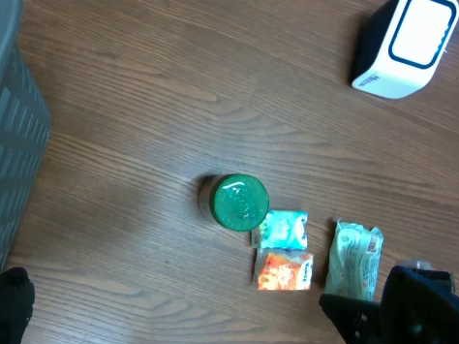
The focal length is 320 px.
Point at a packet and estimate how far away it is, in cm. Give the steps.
Location: (283, 270)
Endpoints: (255, 268), (311, 272)
Span in the image = √((311 - 255)² + (272 - 268)²) = 56 px
Real span ≈ 7.4 cm
Distance from the camera = focal length × real span / span in the image = 320 × 7.4 / 56 = 42.3 cm
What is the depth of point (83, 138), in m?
0.41
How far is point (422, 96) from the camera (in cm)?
49.4
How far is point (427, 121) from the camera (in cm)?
49.4
